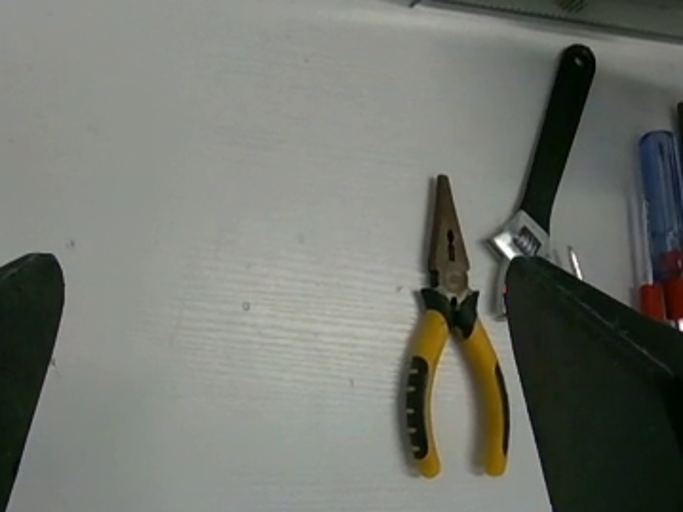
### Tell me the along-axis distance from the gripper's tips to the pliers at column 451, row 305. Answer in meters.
0.122

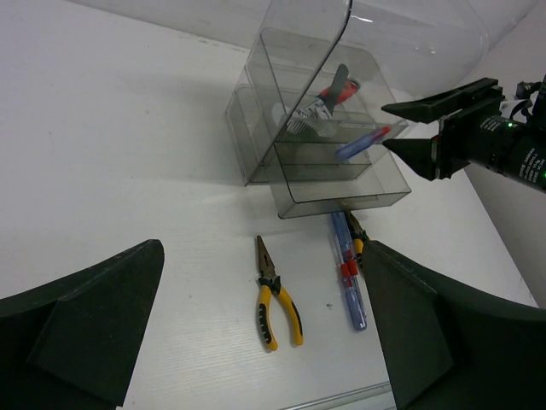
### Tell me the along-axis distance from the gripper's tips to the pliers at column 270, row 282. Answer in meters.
0.132

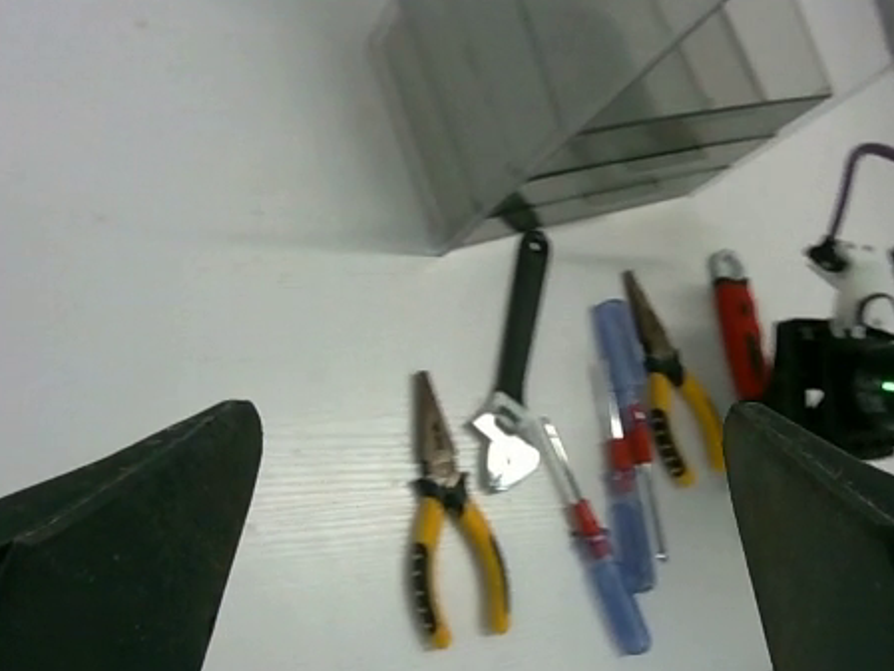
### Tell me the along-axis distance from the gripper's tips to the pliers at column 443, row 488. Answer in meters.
0.139

